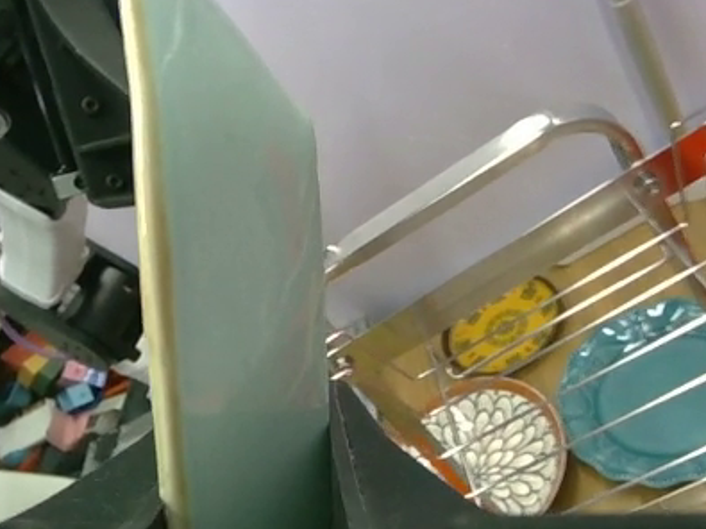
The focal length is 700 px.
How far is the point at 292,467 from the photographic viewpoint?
10.9cm

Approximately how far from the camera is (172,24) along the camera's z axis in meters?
0.092

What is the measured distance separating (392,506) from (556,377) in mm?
725

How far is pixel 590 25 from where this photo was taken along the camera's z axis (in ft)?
2.556

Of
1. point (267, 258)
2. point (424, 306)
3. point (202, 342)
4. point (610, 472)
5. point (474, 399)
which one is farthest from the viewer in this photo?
point (474, 399)

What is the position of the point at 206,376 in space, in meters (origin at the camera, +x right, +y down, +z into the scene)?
(-0.019, 0.014, 0.088)

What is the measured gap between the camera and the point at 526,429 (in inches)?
28.43

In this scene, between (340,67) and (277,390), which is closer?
(277,390)

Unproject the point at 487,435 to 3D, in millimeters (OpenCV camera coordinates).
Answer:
(138, 178, 733)

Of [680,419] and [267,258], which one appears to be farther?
[680,419]

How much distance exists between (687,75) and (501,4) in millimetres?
237

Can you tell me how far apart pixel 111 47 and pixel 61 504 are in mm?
202

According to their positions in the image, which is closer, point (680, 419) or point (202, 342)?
point (202, 342)

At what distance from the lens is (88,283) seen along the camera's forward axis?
1.977 feet

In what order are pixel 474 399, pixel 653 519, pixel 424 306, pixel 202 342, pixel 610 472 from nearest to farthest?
pixel 653 519
pixel 202 342
pixel 424 306
pixel 610 472
pixel 474 399

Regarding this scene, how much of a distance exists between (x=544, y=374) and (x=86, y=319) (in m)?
0.483

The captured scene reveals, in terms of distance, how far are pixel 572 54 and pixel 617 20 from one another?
0.276ft

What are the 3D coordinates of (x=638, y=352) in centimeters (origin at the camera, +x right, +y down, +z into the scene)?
(28.0, 8.8, 70.7)

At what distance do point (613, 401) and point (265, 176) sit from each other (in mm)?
665

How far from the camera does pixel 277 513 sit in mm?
102

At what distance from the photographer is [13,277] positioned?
55.0 centimetres

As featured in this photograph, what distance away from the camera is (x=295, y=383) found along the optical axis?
0.379 ft

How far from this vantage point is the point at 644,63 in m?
0.740
